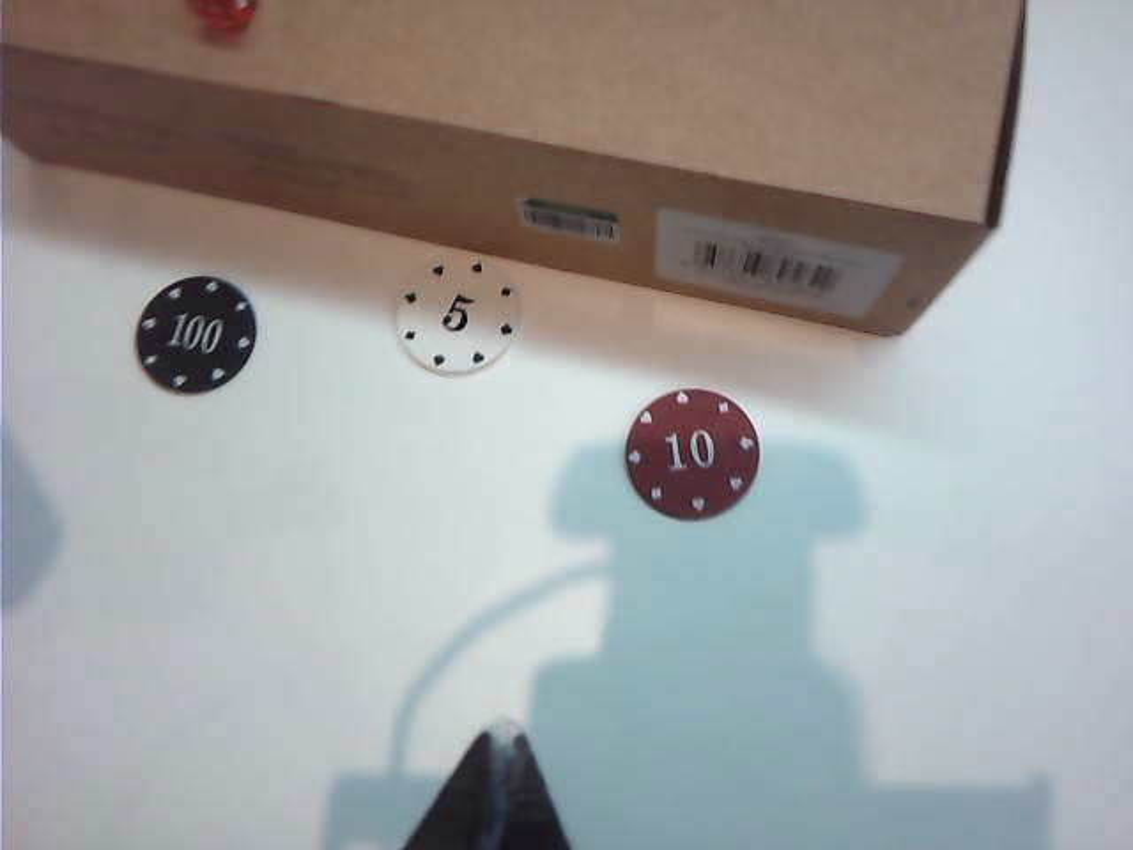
* **depth of the black chip at (197,335) (cm):** 25.5
* **farther from lens, the rectangular box or the red chip at (691,452):** red chip
* **the black chip at (197,335) grasp width (cm):** 3.9
* **width (the red chip at (691,452)) (cm):** 4.0
